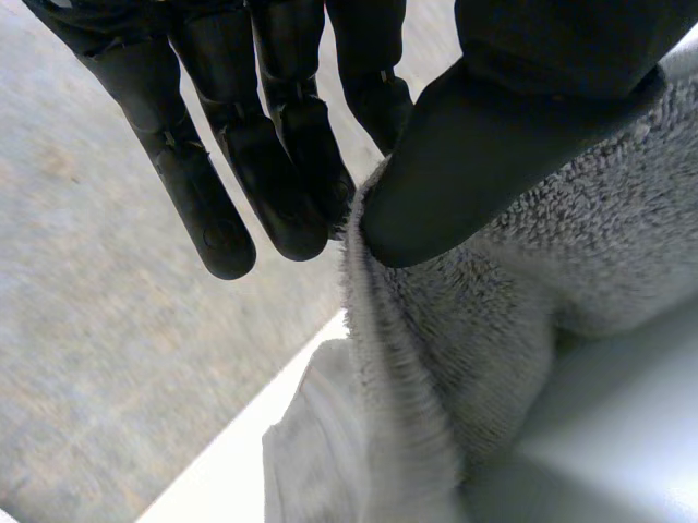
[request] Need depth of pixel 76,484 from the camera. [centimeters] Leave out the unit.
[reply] 53.8
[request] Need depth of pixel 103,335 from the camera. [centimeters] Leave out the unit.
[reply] 55.3
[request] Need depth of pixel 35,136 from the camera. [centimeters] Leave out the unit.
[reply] 53.7
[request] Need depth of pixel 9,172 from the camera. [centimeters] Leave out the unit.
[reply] 52.6
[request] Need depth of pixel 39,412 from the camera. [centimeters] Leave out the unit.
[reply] 52.8
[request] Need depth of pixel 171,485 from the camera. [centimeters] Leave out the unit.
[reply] 56.8
